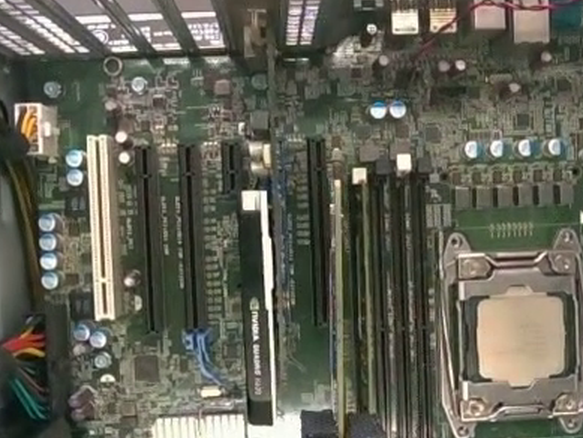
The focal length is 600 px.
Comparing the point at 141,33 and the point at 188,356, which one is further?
the point at 188,356

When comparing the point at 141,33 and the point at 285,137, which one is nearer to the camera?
the point at 141,33

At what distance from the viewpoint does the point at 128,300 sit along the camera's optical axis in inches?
11.37

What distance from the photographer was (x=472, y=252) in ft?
0.955

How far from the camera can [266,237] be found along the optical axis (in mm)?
220

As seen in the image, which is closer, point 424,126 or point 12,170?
point 12,170

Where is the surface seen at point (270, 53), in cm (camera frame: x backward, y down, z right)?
(-21.8, -6.1, -0.8)

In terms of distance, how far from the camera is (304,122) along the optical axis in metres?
0.289

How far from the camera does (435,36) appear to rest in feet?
0.923

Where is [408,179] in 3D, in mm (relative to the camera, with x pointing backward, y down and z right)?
(-286, -19, 57)

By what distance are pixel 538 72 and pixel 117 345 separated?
0.809 ft

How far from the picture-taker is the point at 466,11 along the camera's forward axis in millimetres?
269

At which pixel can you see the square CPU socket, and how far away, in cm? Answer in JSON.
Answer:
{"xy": [520, 339], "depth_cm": 28.7}

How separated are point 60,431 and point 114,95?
15.5 cm

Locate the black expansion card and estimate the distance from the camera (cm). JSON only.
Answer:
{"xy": [260, 309], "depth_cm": 22.2}

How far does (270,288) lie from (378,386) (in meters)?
0.102

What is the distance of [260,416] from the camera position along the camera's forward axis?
225mm

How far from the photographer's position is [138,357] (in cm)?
29.0

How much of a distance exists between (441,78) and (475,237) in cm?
8.0

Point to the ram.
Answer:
(340,294)
